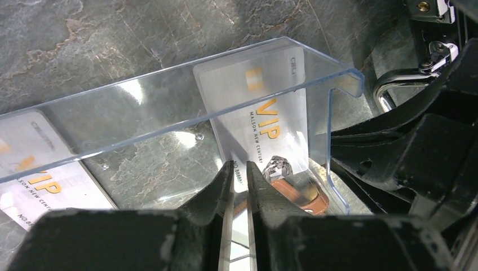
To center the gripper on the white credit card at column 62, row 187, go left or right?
left
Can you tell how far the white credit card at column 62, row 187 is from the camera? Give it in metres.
0.147 meters
